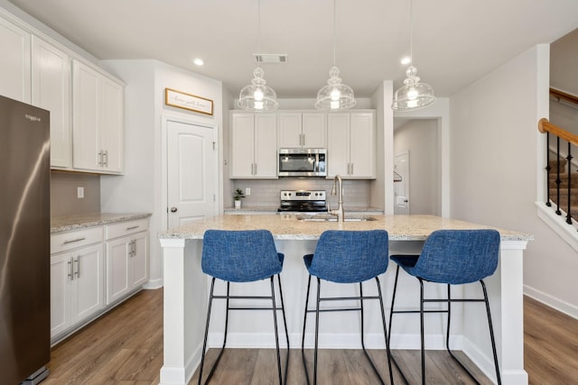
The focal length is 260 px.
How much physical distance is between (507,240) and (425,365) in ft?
3.22

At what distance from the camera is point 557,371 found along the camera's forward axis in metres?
1.71

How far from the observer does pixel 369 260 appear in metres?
1.44

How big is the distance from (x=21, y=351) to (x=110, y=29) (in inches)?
105

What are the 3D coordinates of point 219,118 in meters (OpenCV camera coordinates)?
(-0.96, -1.03, 3.68)

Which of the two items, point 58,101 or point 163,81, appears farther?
point 163,81

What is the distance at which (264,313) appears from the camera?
6.44 feet

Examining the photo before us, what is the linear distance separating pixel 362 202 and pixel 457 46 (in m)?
2.40

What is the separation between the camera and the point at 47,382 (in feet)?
5.36

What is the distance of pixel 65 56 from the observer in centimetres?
235

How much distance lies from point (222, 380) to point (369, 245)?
124 centimetres

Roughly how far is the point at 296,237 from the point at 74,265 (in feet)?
6.06

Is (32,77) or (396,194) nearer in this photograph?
(32,77)

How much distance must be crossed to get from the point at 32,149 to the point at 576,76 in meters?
5.85

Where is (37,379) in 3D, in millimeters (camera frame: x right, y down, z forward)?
(-1538, 1143, 1616)

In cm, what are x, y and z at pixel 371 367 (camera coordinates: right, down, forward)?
(54, 115, 173)

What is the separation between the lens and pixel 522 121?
2941 millimetres

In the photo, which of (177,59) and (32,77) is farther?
(177,59)

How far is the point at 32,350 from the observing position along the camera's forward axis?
155 centimetres

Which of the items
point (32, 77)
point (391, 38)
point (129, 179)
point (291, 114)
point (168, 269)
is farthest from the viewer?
point (291, 114)

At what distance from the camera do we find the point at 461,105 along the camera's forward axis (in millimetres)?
3990

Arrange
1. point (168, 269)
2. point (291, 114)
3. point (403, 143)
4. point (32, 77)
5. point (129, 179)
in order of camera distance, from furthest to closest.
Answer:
point (403, 143)
point (291, 114)
point (129, 179)
point (32, 77)
point (168, 269)

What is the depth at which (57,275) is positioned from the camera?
6.37 ft
